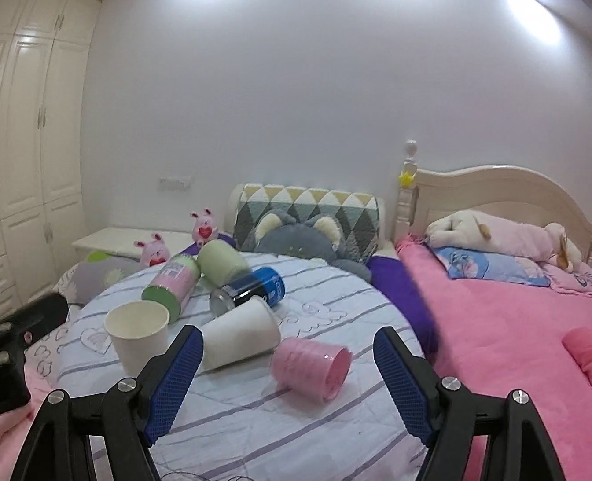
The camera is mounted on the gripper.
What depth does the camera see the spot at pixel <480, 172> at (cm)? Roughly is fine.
The camera is 112 cm from the spot at pixel <480, 172>.
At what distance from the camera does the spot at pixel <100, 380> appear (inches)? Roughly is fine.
About 9 in from the camera.
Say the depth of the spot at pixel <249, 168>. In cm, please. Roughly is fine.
Close to 134 cm.
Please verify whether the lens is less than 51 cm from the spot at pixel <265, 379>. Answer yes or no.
yes
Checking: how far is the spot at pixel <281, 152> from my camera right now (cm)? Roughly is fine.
Approximately 129 cm.
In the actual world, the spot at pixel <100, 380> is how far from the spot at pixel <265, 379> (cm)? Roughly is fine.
About 20 cm.
